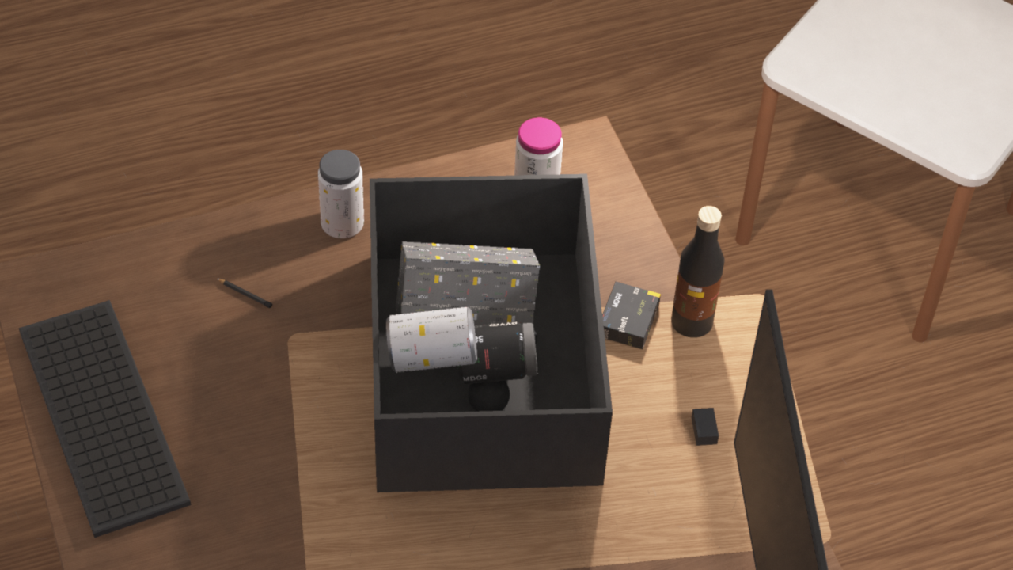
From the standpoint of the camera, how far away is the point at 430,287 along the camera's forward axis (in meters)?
2.748

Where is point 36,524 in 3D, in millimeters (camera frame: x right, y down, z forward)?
(-791, 403, 3470)

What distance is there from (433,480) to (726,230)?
54.04 inches

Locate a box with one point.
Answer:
(468, 281)

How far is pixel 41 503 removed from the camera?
3496 millimetres

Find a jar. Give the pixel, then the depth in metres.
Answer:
[502, 353], 2.704 metres

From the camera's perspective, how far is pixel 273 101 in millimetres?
4089

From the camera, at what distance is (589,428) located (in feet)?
8.605

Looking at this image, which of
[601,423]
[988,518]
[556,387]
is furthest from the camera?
[988,518]

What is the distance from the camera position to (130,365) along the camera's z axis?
9.222ft

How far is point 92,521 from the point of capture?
104.57 inches

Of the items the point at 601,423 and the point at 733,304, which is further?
the point at 733,304

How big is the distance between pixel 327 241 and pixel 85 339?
0.377 metres

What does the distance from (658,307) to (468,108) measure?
4.183 feet

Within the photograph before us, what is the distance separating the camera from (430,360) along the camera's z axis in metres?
2.648

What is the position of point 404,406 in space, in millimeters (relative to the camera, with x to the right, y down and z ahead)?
(-139, 165, 2796)

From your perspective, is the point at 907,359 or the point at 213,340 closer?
the point at 213,340

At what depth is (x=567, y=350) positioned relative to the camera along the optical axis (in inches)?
112.72

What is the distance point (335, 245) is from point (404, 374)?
0.254 metres
